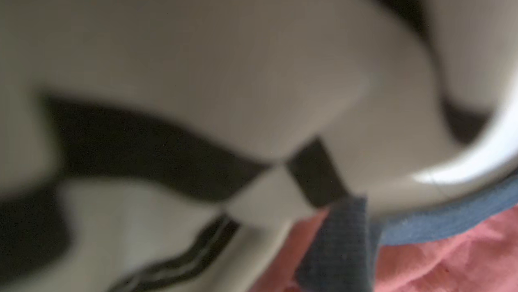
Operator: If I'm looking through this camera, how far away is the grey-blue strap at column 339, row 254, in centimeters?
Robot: Around 7.1cm.
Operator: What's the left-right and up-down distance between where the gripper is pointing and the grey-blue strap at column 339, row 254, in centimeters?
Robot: It needs 1.6cm to the right and 2.4cm up.
